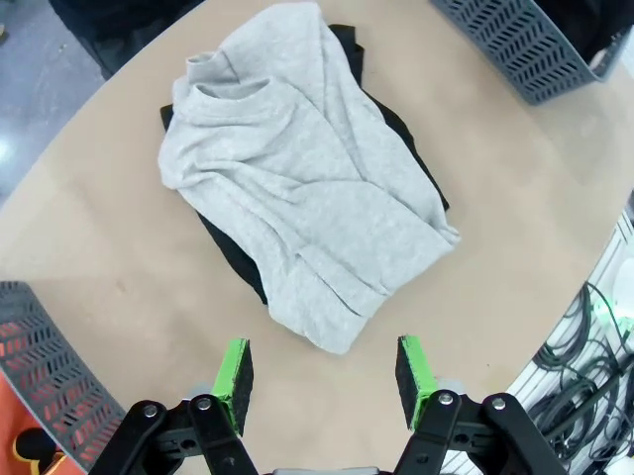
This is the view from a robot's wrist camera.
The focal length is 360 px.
Question: please estimate depth for the black garment
(1) 31.8 cm
(2) 57.6 cm
(3) 104.4 cm
Answer: (1)

Question: I'm wondering whether the grey sweatshirt is less wide than 30 cm.
(1) No
(2) Yes
Answer: (2)

Question: Could you work out the distance between the black garment located at x=229, y=251 and the grey sweatshirt located at x=307, y=198?
(1) 13.0 cm
(2) 8.6 cm
Answer: (2)

Question: Compute the depth of the grey sweatshirt in camera coordinates.
(1) 14.3 cm
(2) 6.7 cm
(3) 64.8 cm
(4) 30.5 cm
Answer: (4)

